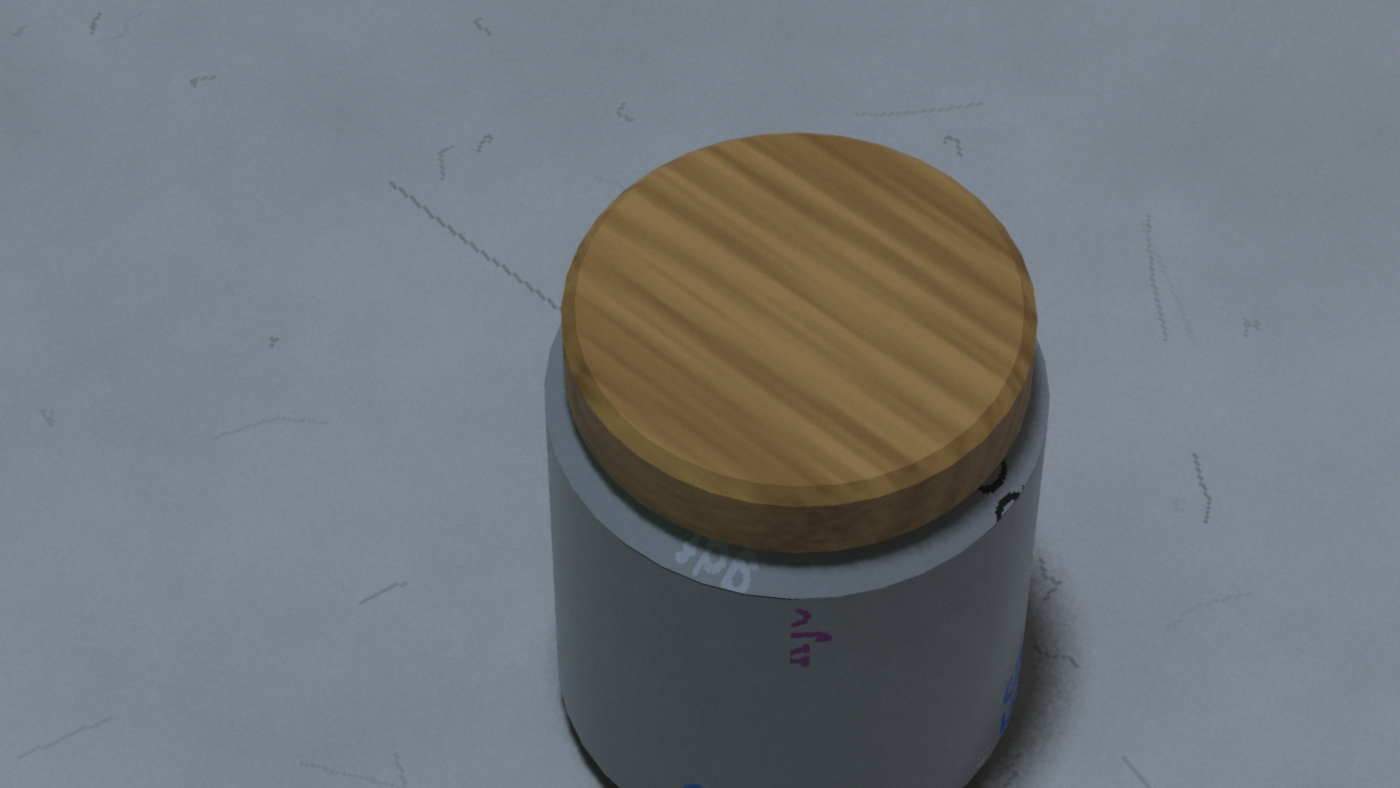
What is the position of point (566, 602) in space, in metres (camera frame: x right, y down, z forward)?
(-0.020, 0.031, 0.617)

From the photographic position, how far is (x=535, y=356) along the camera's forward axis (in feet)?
2.28

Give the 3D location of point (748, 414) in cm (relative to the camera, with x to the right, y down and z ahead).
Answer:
(0.7, 0.3, 57.0)

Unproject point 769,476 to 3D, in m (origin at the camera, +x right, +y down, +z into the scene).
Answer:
(0.010, 0.011, 0.563)

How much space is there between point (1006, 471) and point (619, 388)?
0.06 m

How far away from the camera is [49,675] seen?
2.154ft

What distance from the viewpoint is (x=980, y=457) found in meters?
0.57

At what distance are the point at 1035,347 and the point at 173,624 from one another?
15.4 centimetres

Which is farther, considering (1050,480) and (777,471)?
(1050,480)

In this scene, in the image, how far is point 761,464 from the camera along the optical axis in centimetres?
56.4

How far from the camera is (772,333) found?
22.76 inches

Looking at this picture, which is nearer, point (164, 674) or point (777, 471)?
point (777, 471)

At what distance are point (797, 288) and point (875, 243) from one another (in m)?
0.01

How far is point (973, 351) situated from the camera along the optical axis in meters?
0.58

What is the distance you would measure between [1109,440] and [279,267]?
146 mm

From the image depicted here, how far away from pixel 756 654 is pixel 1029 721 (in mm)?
79

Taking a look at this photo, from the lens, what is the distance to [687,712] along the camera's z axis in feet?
1.99

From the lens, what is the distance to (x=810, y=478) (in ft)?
1.85

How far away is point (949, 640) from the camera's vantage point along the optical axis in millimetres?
597

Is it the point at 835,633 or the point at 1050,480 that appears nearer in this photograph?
the point at 835,633
